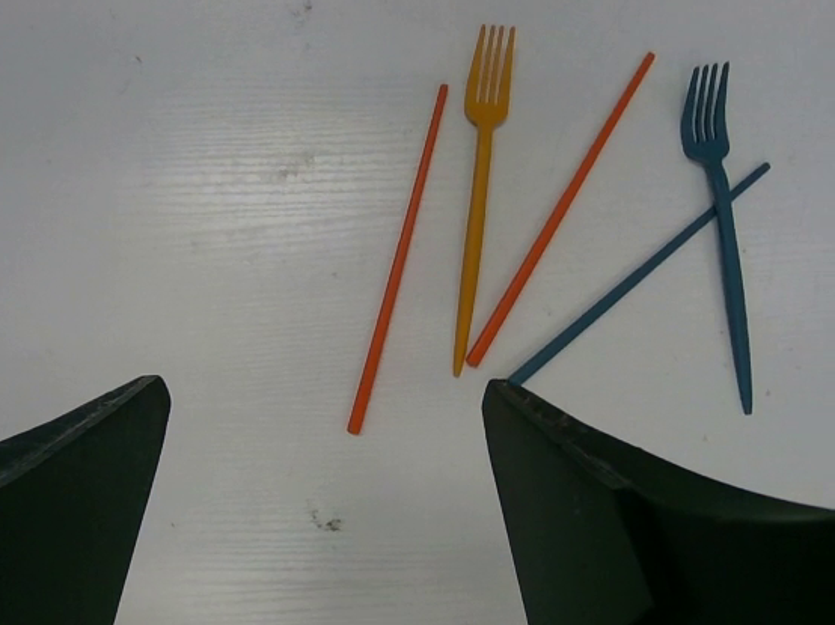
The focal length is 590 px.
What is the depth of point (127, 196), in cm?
31.3
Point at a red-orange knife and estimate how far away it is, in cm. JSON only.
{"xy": [561, 208], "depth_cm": 30.2}
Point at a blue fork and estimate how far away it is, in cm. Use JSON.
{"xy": [722, 208], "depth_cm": 29.6}
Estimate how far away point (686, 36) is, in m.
0.304
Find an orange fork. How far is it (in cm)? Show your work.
Pixel: (478, 193)
Edges: (456, 376), (495, 25)
Size in the image = √((495 - 456)² + (376 - 25)²) = 353 px
Actual size ≈ 18.5 cm
Distance from the camera = focal length · actual size / size in the image = 590 · 18.5 / 353 = 30.9 cm
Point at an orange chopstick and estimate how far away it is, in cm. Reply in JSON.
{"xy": [398, 259], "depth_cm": 30.6}
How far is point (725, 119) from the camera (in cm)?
30.2
